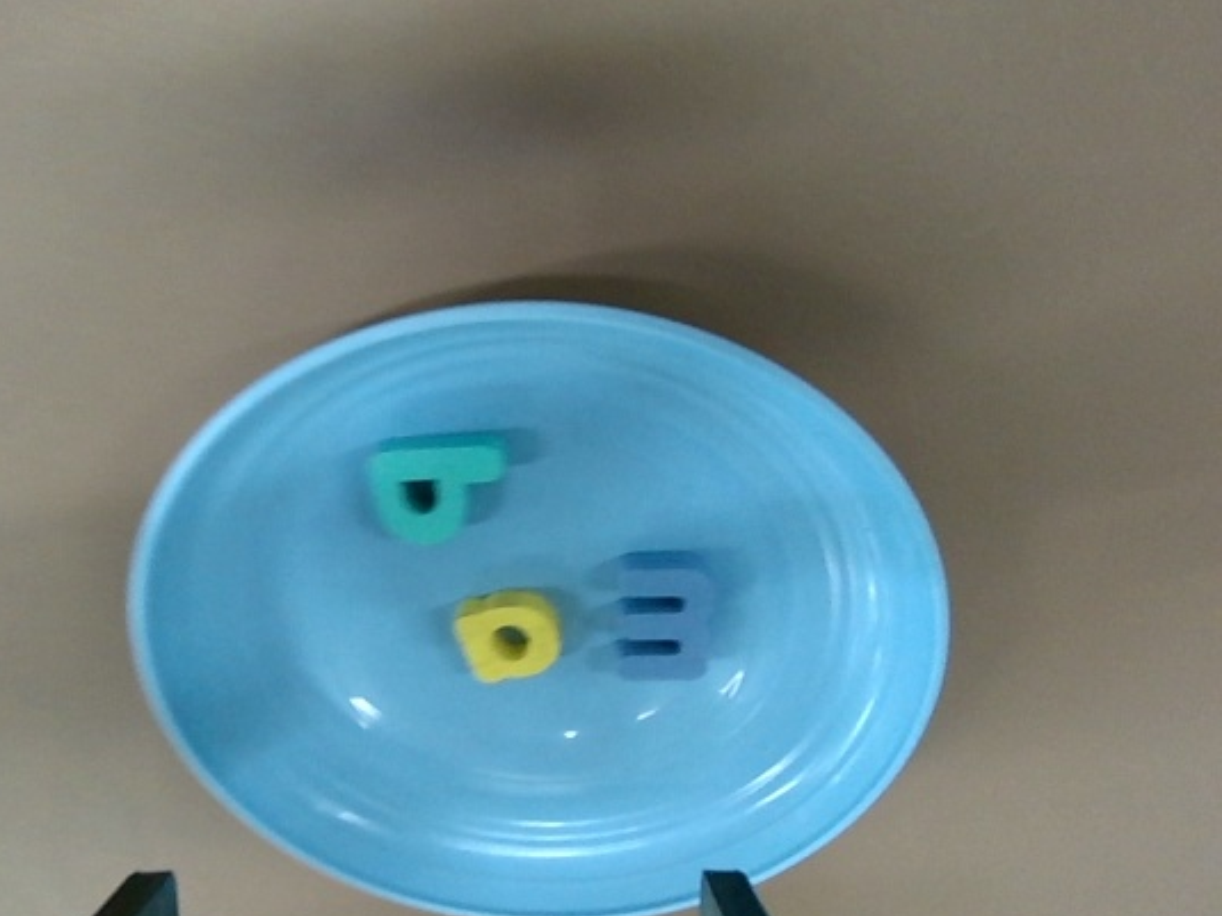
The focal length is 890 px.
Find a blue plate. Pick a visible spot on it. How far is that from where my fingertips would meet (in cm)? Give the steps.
Where the fingertips would meet: at (442, 890), depth ≈ 16.4 cm
Blue plate: at (565, 796), depth ≈ 26.4 cm
Ahead = object depth − fingertip depth = 26.4 − 16.4 = 10.0 cm
Right of the fingertips ≈ 3.0 cm
Down from the fingertips ≈ 0.9 cm
Straight-line distance = √(ahead² + right² + down²) = √(10.0² + 3.0² + 0.9²) = 10.5 cm
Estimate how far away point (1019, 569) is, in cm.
22.2
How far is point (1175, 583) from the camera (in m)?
0.22
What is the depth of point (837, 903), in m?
0.30
